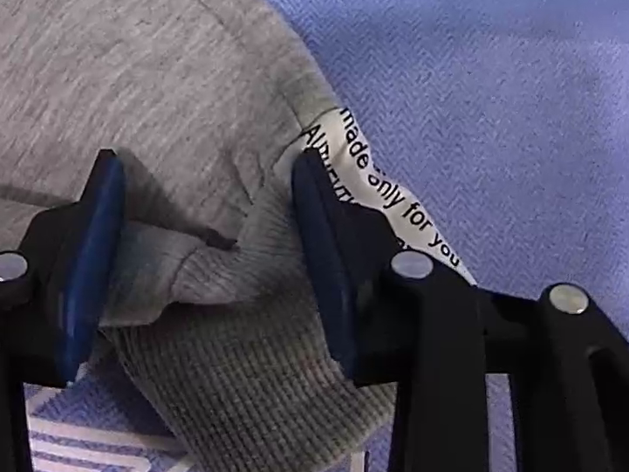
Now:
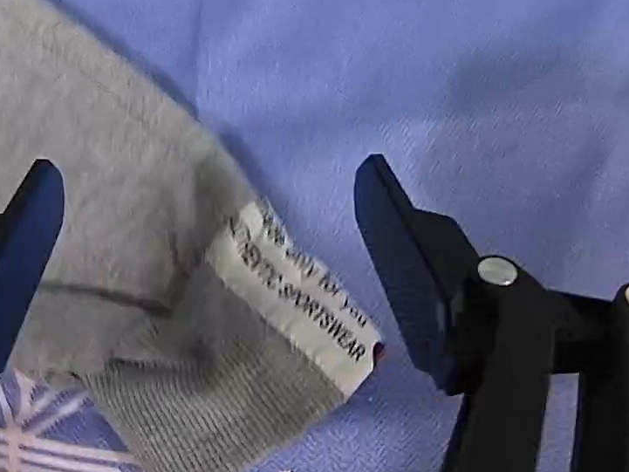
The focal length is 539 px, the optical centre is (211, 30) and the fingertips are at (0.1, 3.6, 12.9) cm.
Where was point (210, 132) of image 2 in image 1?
[280, 16]
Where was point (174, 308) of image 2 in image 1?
[237, 240]
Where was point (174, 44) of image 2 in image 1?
out of view
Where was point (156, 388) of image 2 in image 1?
[220, 347]
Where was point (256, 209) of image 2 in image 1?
[338, 119]
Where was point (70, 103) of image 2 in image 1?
out of view
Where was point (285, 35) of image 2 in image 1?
out of view
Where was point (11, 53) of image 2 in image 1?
out of view
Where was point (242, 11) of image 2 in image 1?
out of view
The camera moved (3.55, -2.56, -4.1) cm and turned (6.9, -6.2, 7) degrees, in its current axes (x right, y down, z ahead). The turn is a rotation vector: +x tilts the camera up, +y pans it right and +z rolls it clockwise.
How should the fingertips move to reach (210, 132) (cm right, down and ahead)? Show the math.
Match in image 1: (280, 16)
Lens distortion: small
With the camera's turn undone = (280, 16) rotated by (-6.9, 6.2, -7) degrees = (342, 69)
Parallax in x = 342 − 210 = 132 px
Pixels from centre = 342 − 211 = 131 px
Depth = (focal length × move right − pixels from centre × move ahead) ÷ parallax = (539 × 3.55 − 131 × (-4.1)) ÷ 132 = (1913.45 − (-537.1)) ÷ 132 = 2450.55 ÷ 132 = 18.6 cm
Right of the camera = (x − centre x) × depth ÷ focal length = (210 − 211) × 18.6 ÷ 539 = 0.0 cm
Down from the camera = (y − centre y) × depth ÷ focal length = (132 − 30) × 18.6 ÷ 539 = 3.5 cm
From the fingertips = (right, down, depth) − fingertips = (0.0, 3.5, 18.6) − (0.1, 3.6, 12.9) = (-0.1, -0.1, 5.7) cm
Between the fingers? no
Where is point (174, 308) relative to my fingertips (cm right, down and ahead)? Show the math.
Match in image 1: (237, 240)
Lens distortion: large, but it mostly cancels out here
With the camera's turn undone = (237, 240) rotated by (-6.9, 6.2, -7) degrees = (331, 314)
Parallax in x = 331 − 174 = 157 px
Pixels from centre = 331 − 211 = 120 px
Depth = (focal length × move right − pixels from centre × move ahead) ÷ parallax = (539 × 3.55 − 120 × (-4.1)) ÷ 157 = (1913.45 − (-492)) ÷ 157 = 2405.45 ÷ 157 = 15.3 cm
Right of the camera ≈ -1.2 cm
Down from the camera ≈ 8.7 cm
From the fingertips = (right, down, depth) − fingertips = (-1.2, 8.7, 15.3) − (0.1, 3.6, 12.9) = (-1.3, 5.1, 2.4) cm
Between the fingers? no
